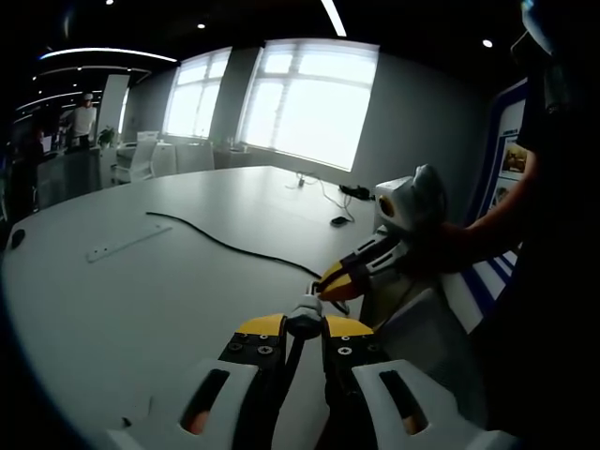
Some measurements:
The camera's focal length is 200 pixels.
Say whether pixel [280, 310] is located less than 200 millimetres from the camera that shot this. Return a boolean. False
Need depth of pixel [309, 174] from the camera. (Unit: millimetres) 2174 millimetres
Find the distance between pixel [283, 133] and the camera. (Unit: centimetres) 257.8 centimetres
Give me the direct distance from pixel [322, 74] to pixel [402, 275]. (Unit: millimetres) 2857 millimetres
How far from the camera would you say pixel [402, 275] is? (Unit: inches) 8.4 inches
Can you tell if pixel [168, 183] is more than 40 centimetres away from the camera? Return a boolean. True
